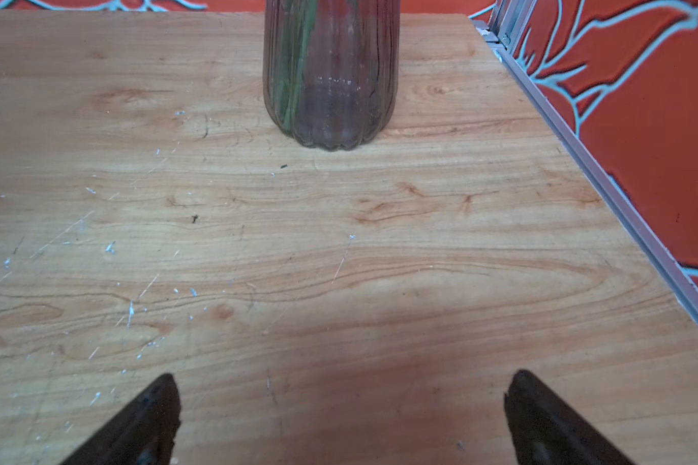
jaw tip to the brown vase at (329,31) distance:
180 mm.
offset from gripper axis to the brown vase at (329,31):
Left: 6 mm, up: 76 mm.
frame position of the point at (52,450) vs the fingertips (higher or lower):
Lower.
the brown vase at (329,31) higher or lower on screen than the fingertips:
Higher.
